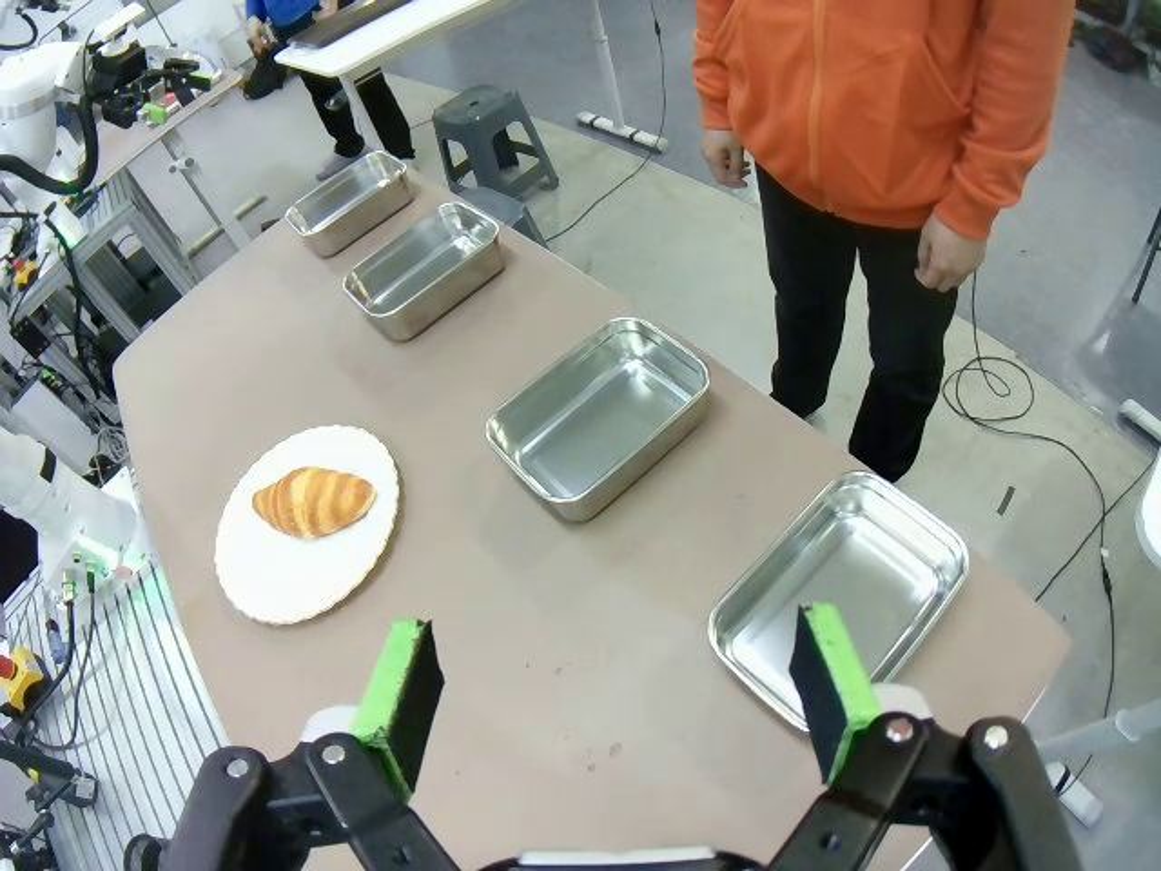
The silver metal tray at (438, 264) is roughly 19.4cm across.
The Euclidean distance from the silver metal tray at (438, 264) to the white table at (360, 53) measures 109.5cm.
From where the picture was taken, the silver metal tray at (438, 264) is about 80.5cm away.
